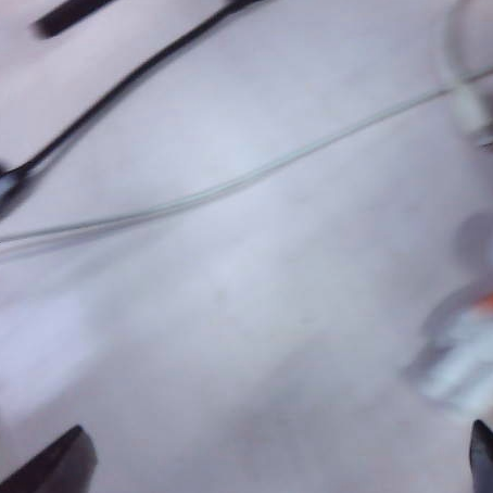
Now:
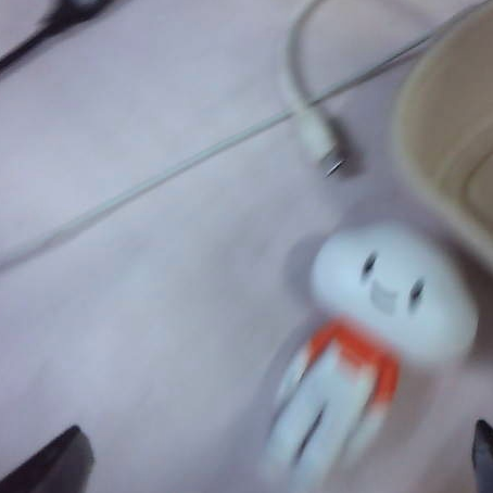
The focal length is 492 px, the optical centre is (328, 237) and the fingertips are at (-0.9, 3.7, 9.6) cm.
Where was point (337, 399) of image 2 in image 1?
out of view
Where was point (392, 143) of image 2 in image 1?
out of view
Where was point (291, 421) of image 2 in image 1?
[452, 367]
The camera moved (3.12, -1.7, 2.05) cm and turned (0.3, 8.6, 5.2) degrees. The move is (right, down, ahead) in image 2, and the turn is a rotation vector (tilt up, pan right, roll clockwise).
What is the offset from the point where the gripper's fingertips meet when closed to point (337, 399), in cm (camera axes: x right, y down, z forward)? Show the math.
Same point in image 1: out of view, so can't triangulate
Depth ~ 16.3 cm
Right of the camera = (x - centre x) * depth / focal length = (337 - 328) * 16.3 / 492 = 0.3 cm
Down from the camera = (y - centre y) * depth / focal length = (399 - 237) * 16.3 / 492 = 5.4 cm
Offset = (right, down, depth) - fingertips = (0.3, 5.4, 16.3) - (-0.9, 3.7, 9.6) = (1.2, 1.7, 6.7) cm
Between the fingers? no
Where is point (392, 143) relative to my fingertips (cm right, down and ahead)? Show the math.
Same point in image 1: out of view, so can't triangulate
Depth ~ 15.7 cm
Right of the camera = (x - centre x) * depth / focal length = (392 - 328) * 15.7 / 492 = 2.0 cm
Down from the camera = (y - centre y) * depth / focal length = (143 - 237) * 15.7 / 492 = -3.0 cm
Offset = (right, down, depth) - fingertips = (2.0, -3.0, 15.7) - (-0.9, 3.7, 9.6) = (2.9, -6.7, 6.1) cm
Between the fingers? no
